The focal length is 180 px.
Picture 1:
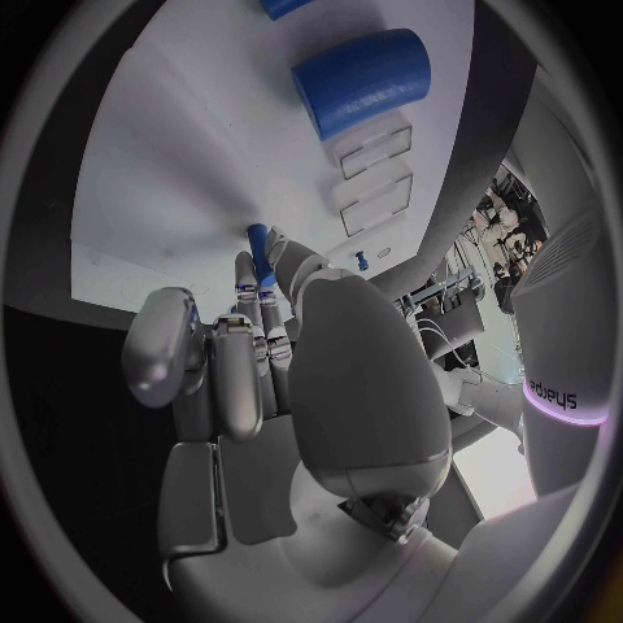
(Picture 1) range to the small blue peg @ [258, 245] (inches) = 5.0
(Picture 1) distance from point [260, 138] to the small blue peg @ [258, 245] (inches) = 2.4
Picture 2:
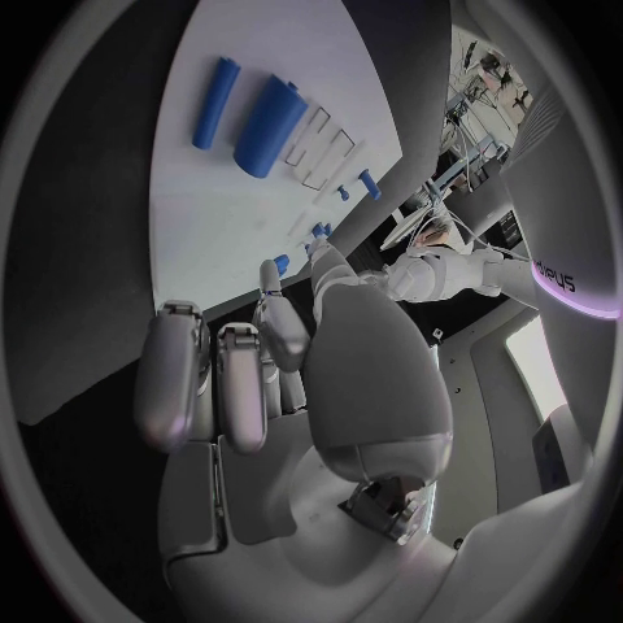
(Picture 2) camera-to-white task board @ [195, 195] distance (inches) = 4.9
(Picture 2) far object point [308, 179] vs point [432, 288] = point [432, 288]
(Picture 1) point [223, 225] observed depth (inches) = 4.9
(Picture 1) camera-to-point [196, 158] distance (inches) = 2.9
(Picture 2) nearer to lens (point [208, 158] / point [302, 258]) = point [208, 158]
